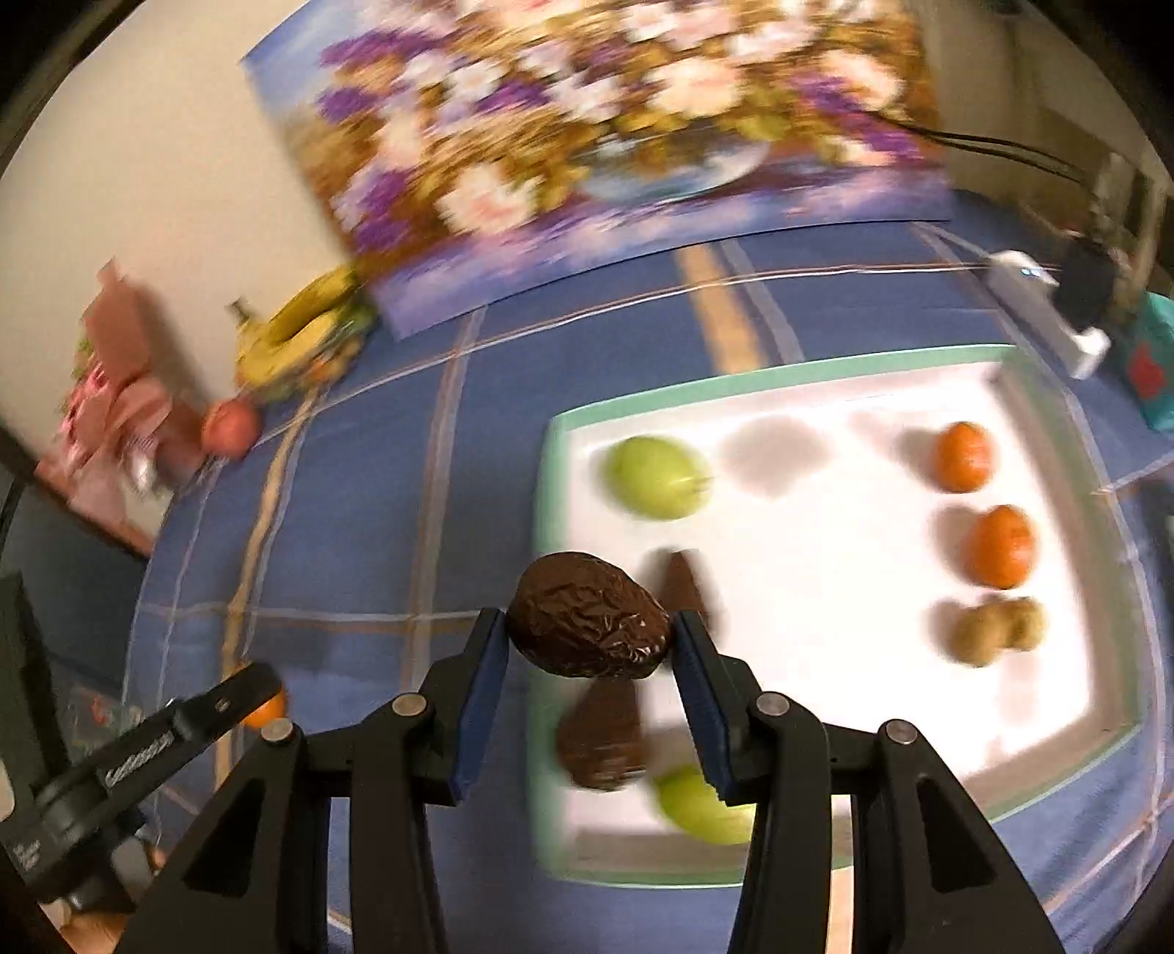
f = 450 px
> Which side of the image, left or right, is nearer to the tray located at <825, 541>?
(A) right
(B) left
A
> If I poke the tray located at <825, 541> on its left side, will it slide toward the centre of the photo?
(A) yes
(B) no
B
